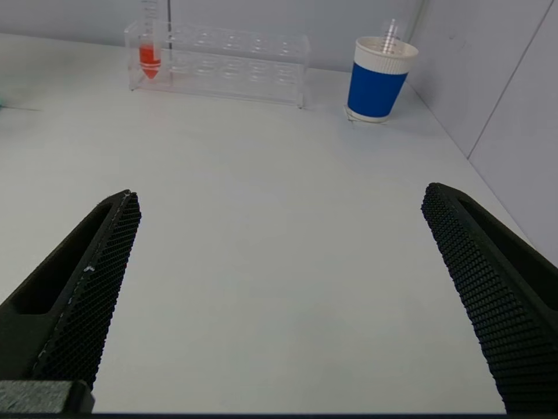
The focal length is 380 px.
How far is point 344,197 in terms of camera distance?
0.370 m

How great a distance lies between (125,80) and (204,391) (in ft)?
1.512

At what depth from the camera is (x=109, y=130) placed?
1.335 ft

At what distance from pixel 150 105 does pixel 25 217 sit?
9.18 inches

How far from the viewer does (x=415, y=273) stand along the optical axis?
0.302 metres

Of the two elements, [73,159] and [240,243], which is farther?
[73,159]

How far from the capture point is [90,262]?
0.089 metres

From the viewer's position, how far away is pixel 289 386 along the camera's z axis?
0.214 metres

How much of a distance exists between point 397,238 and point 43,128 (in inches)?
14.93

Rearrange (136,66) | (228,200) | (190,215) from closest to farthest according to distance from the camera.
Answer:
(190,215) → (228,200) → (136,66)

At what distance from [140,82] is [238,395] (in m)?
0.438

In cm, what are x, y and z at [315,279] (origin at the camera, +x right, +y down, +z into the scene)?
(2.7, 5.2, 28.2)

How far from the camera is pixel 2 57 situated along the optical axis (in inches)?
20.90

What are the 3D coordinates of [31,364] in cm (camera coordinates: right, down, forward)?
(-4.4, 2.8, 6.3)

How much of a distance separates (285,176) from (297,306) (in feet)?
0.528

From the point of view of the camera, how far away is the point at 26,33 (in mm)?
624

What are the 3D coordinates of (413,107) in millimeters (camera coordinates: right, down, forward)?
(199, -151, 579)

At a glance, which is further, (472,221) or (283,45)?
(283,45)

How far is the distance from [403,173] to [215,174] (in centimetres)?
20.5

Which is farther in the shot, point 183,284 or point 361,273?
point 361,273

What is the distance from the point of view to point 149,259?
0.272 metres

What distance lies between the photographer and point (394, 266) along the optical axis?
30.6cm

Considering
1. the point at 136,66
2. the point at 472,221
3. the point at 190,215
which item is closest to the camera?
the point at 472,221
